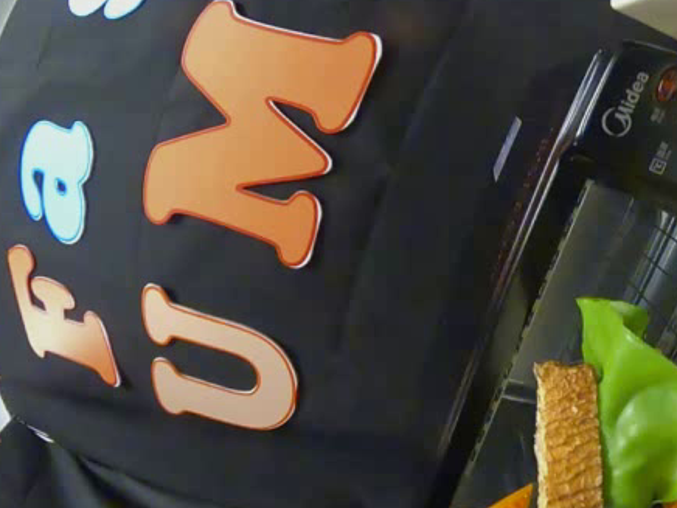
Which one's nearer, the spot at pixel (631, 90) or the spot at pixel (298, 52)?
It looks like the spot at pixel (631, 90) is nearer.
I need to know: is the spot at pixel (429, 179) over 90 centimeters from the camera? Answer yes or no.
No
Work out how far the spot at pixel (174, 257) is from the camera's viewpoint.
The camera is 78.7 centimeters from the spot at pixel (174, 257).
